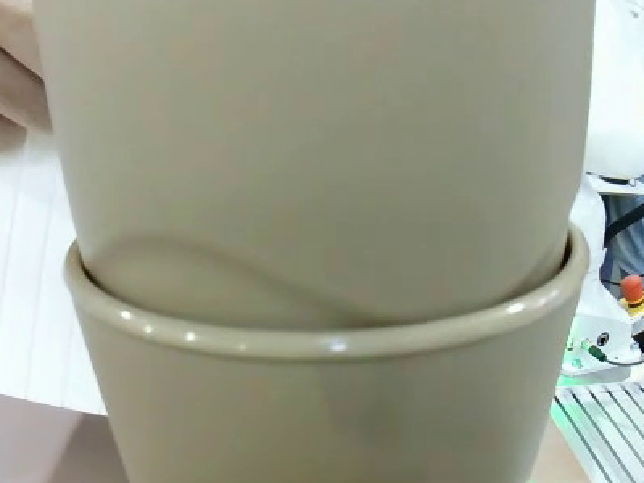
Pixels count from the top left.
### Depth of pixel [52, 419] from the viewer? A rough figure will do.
448 mm

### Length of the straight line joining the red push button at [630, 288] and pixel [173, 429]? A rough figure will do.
996 mm

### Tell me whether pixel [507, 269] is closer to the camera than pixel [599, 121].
Yes

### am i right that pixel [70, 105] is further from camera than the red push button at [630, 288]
No

